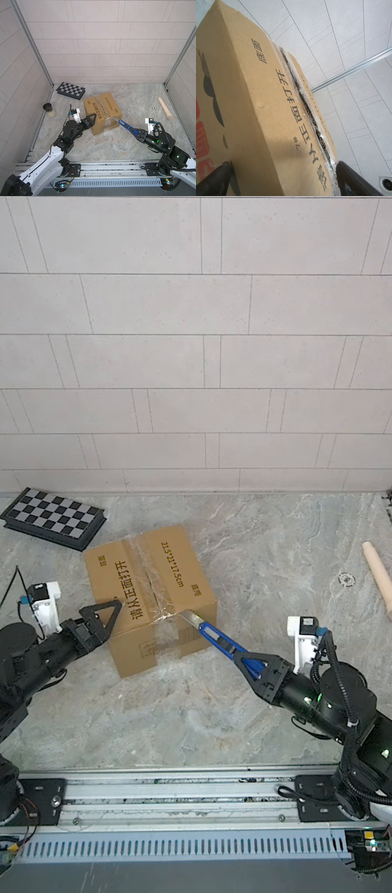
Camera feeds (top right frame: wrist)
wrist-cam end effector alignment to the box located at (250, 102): left 2.5 centimeters and up 5.1 centimeters
